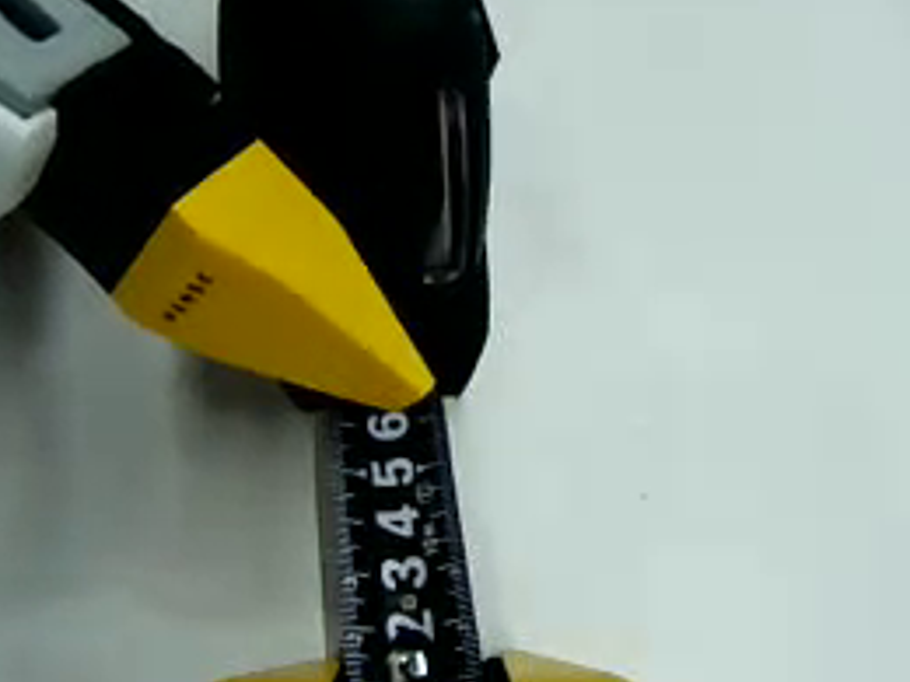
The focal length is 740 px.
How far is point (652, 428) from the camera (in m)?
0.149
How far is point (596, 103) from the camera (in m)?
0.205
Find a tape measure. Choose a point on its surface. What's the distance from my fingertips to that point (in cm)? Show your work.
Where the fingertips would meet: pixel (419, 654), depth: about 12.5 cm
Tape measure: pixel (404, 610), depth: about 11.8 cm
Ahead = object depth - fingertip depth = 11.8 - 12.5 = -0.7 cm
Right of the fingertips: about -0.3 cm
Down from the fingertips: about -1.2 cm
Total distance = sqrt(ahead^2 + right^2 + down^2) = sqrt((-0.7)^2 + (-0.3)^2 + (-1.2)^2) = 1.4 cm
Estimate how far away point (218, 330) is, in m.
0.108
